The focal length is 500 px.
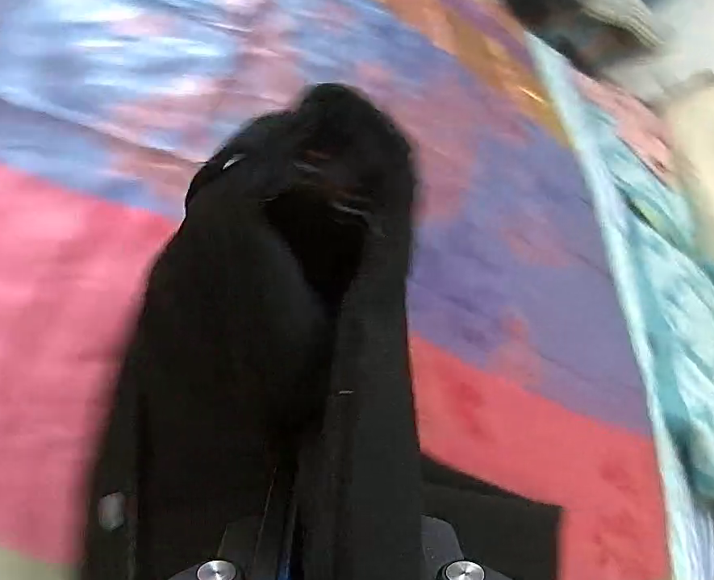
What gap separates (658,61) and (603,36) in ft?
0.97

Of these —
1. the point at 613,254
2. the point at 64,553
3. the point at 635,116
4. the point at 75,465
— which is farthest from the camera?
the point at 635,116

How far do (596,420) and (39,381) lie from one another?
0.66 m

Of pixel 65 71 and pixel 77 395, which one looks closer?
pixel 77 395

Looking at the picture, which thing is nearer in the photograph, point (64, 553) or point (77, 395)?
point (64, 553)

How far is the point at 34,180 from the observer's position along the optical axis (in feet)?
0.99

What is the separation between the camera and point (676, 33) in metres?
1.87

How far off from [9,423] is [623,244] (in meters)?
1.16

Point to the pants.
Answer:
(261, 315)

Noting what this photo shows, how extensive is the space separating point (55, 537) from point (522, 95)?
4.023ft

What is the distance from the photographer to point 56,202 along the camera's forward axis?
0.31 meters

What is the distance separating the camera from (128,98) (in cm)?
38.9

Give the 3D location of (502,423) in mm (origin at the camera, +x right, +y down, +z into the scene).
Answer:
(152, 136, 490)

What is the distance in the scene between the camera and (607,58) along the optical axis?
212.8 centimetres

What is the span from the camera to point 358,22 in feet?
2.43

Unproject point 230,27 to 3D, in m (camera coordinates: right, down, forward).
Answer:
(-0.147, -0.321, 0.528)

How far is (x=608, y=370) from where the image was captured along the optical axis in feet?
2.37

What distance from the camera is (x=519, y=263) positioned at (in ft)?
2.21
